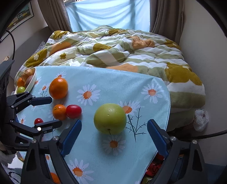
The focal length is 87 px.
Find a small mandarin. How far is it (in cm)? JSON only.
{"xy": [59, 112], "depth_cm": 15.6}
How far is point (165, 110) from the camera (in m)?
0.14
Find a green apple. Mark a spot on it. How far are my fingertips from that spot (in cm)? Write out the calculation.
Where the fingertips would meet: at (114, 120), depth ~ 12.9 cm
Green apple: at (110, 118), depth ~ 12.1 cm
Ahead = object depth - fingertip depth = 12.1 - 12.9 = -0.8 cm
Right of the fingertips ~ -0.6 cm
Down from the fingertips ~ -0.5 cm
Distance = sqrt(ahead**2 + right**2 + down**2) = sqrt((-0.8)**2 + (-0.6)**2 + (-0.5)**2) = 1.1 cm
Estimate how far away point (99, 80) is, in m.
0.22
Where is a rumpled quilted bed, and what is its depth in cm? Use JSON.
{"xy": [120, 48], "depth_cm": 52.8}
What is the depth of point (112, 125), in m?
0.12
